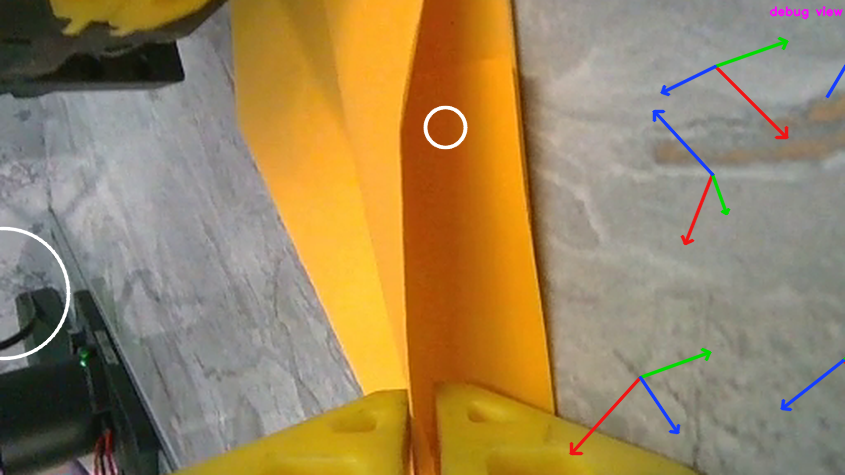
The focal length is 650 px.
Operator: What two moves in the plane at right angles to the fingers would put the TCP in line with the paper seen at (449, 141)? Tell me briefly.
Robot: 0.003 metres right and 0.037 metres up in the gripper's frame.
